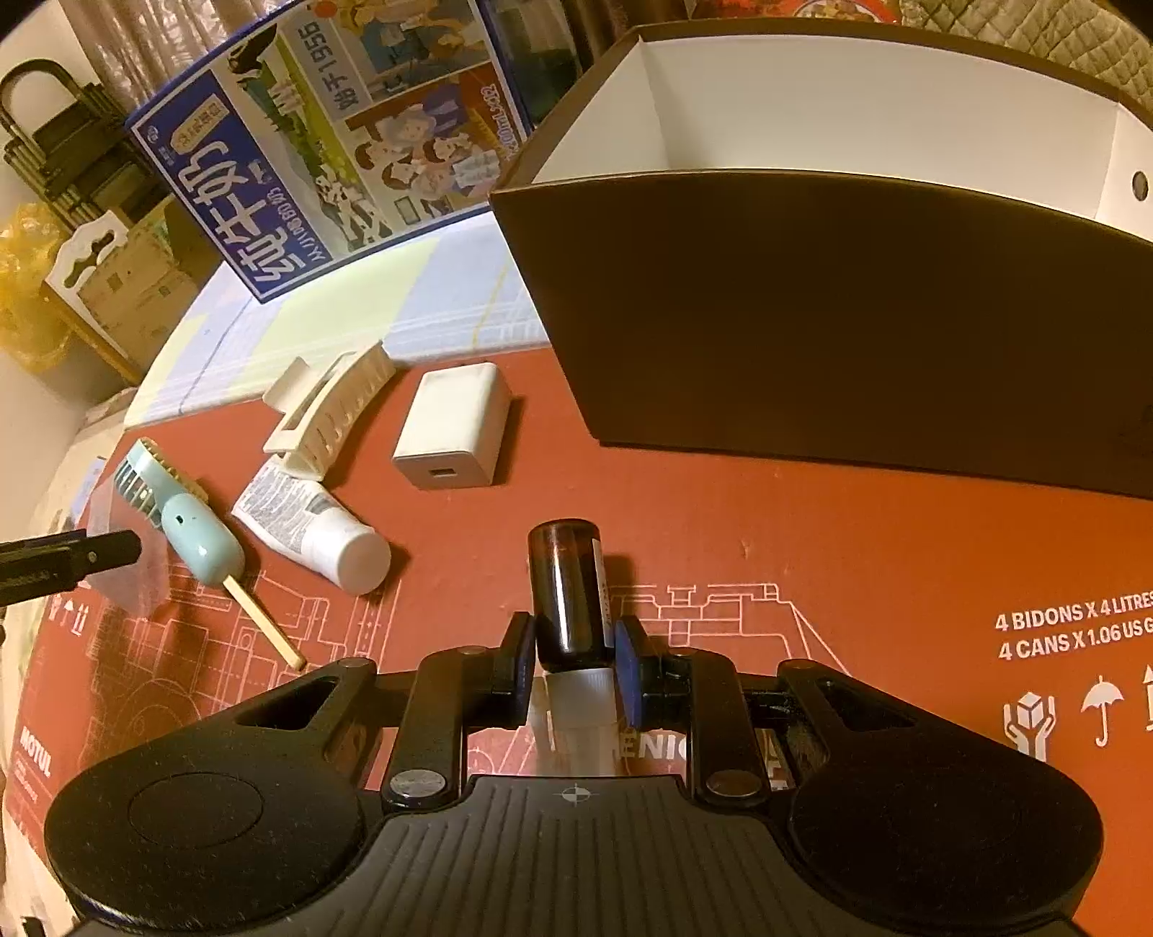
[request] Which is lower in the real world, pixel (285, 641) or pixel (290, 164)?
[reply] Pixel (285, 641)
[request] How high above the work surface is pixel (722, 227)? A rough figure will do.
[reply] Around 10 cm
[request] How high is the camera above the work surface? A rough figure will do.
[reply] Around 18 cm
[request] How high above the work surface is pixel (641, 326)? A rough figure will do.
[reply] Around 7 cm
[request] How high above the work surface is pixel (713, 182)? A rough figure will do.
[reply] Around 12 cm
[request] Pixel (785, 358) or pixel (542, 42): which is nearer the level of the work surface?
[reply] Pixel (785, 358)
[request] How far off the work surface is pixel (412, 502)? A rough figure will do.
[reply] Around 0 cm
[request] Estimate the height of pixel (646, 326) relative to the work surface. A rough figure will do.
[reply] Around 7 cm
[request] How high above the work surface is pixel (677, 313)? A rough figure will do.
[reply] Around 7 cm
